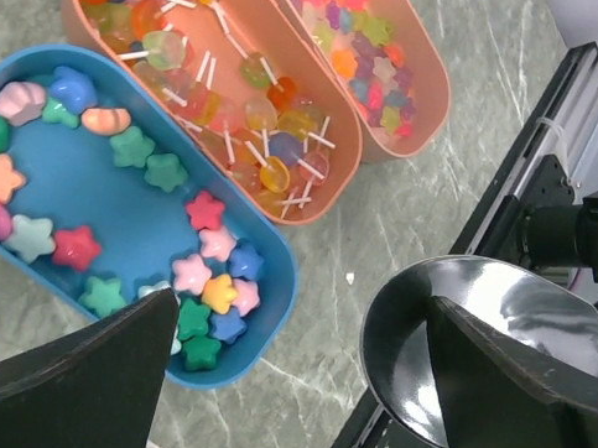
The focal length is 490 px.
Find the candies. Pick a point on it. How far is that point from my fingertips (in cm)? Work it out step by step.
Where the fingertips would meet: pixel (298, 305), depth ≈ 14.9 cm
Candies: pixel (188, 274), depth ≈ 28.3 cm
Forward = object depth - fingertip depth = 28.3 - 14.9 = 13.4 cm
Right of the fingertips ≈ -6.9 cm
Down from the fingertips ≈ -0.3 cm
Straight-line distance = sqrt(forward^2 + right^2 + down^2) = sqrt(13.4^2 + (-6.9)^2 + (-0.3)^2) = 15.1 cm
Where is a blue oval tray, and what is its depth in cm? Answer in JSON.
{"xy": [264, 321], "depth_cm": 29.8}
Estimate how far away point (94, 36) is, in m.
0.23
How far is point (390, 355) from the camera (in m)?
0.15
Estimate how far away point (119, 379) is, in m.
0.11
